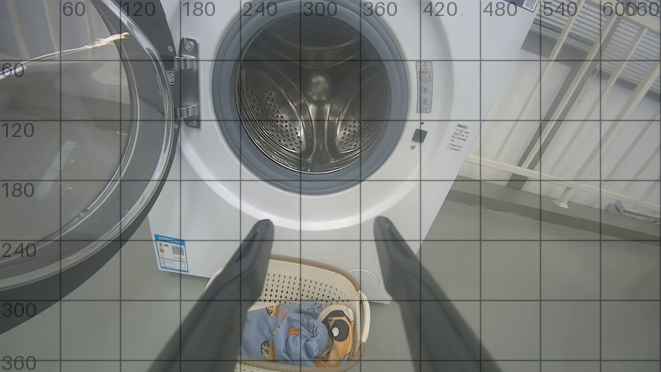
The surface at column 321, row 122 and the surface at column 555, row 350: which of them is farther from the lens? It would be the surface at column 555, row 350.
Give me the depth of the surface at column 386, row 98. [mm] Maybe 441 millimetres.
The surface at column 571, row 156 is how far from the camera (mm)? 1279 millimetres or so.
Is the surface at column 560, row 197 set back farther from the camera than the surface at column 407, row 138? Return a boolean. true
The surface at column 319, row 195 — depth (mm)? Looks like 502 millimetres.
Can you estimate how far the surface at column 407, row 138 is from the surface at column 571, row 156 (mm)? It's about 1391 millimetres.
